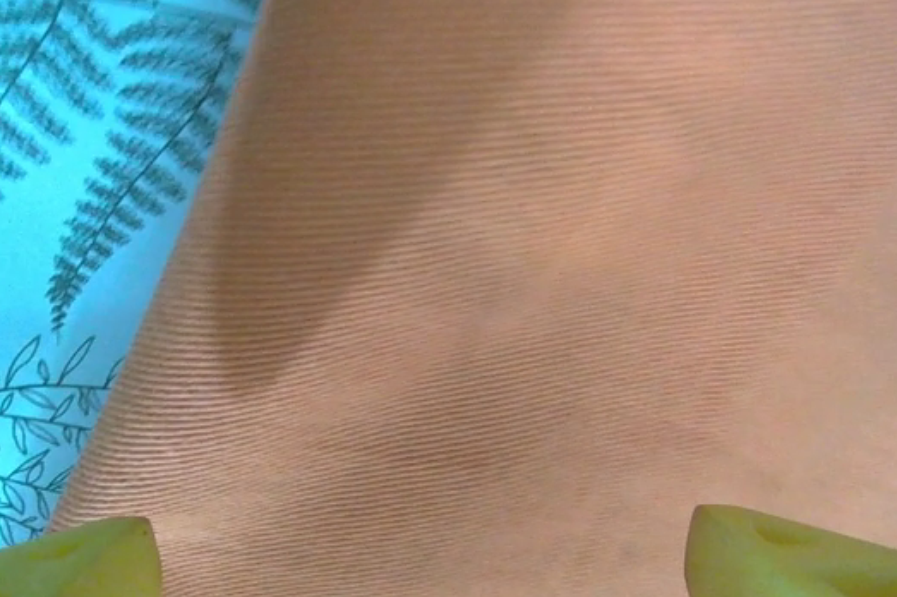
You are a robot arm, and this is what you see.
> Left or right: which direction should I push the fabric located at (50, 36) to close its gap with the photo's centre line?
right
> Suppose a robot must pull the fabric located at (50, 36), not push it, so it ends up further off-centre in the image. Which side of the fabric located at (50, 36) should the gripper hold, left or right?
left
